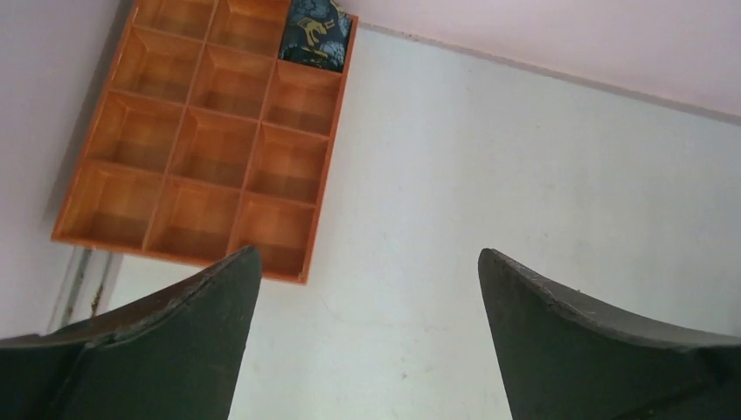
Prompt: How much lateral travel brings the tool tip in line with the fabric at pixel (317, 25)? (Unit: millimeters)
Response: 62 left

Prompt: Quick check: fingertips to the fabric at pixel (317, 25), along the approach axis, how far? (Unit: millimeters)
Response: 370

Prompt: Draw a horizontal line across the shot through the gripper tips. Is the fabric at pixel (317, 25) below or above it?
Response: above

